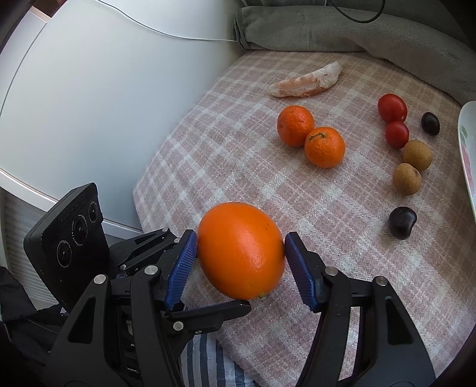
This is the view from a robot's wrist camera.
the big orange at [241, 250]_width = 5.6 cm
